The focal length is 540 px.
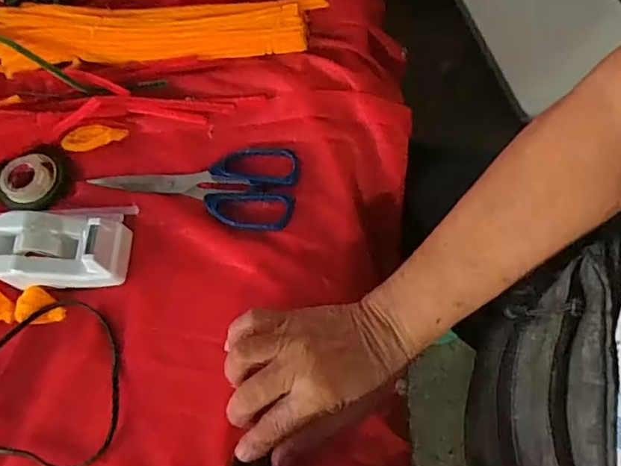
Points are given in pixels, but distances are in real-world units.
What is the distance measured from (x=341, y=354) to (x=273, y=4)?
317mm

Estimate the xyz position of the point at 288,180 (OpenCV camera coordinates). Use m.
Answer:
(-0.018, -0.043, 0.445)

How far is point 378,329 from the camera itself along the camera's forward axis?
36.8 cm

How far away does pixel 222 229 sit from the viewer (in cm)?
43.5

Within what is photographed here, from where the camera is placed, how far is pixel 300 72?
0.486 m

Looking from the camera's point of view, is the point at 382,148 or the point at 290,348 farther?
the point at 382,148

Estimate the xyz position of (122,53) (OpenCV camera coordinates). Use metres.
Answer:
(-0.176, -0.169, 0.508)

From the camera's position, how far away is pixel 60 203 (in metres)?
0.458

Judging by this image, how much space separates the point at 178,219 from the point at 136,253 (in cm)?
4.3

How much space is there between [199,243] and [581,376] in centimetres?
28.1

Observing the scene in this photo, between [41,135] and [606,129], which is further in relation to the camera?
[41,135]

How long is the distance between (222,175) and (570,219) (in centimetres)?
26.5

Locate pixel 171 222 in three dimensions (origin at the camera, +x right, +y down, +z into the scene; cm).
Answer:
(-11.3, -0.8, 44.0)

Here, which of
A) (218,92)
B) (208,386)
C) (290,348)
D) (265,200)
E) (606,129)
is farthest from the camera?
(218,92)

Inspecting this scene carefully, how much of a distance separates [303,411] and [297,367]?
2.7cm

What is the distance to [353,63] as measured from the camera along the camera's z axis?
1.604 ft

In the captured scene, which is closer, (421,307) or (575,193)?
(575,193)

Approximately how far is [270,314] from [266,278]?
0.155 feet

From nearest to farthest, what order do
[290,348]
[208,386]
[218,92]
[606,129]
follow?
[606,129]
[290,348]
[208,386]
[218,92]

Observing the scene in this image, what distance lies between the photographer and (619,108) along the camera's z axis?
303 millimetres

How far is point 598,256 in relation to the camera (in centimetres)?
32.2

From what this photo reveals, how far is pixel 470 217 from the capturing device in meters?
0.351

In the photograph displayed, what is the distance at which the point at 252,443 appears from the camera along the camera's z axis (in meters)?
0.361
